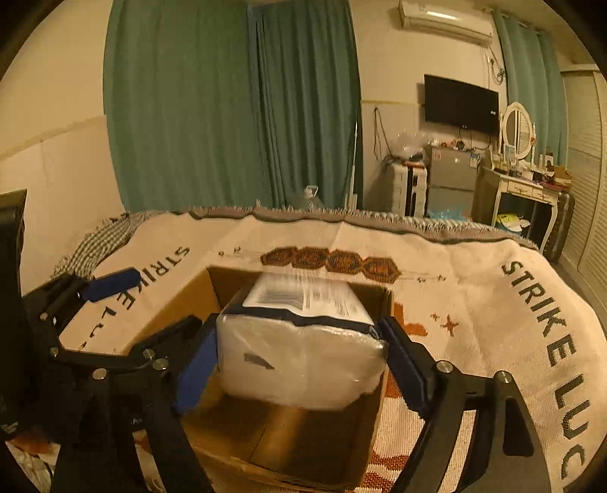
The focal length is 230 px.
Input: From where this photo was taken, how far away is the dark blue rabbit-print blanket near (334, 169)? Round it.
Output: There isn't a dark blue rabbit-print blanket in this view.
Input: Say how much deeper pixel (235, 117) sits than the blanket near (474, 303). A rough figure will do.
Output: Close to 1274 millimeters.
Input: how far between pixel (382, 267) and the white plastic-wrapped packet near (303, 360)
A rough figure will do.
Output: That's roughly 328 millimeters.
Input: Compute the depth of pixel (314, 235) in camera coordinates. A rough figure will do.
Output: 503 millimeters or so.
